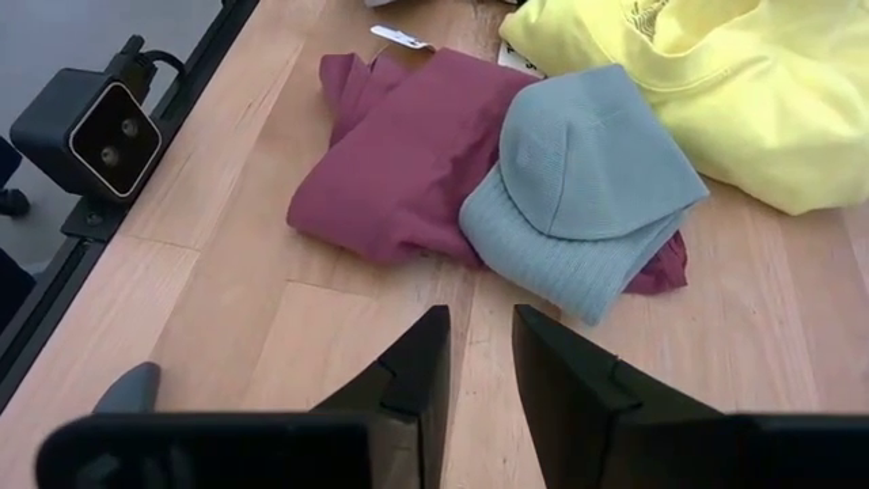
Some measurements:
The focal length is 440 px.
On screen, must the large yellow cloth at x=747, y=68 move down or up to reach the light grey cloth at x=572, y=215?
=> Down.
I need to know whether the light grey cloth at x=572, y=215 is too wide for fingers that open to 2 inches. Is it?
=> Yep.
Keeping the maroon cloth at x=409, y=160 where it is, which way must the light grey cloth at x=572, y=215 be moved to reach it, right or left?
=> Left.
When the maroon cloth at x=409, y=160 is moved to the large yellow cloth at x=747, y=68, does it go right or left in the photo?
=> Right.
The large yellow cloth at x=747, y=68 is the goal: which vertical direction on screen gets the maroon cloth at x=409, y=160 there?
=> Up.
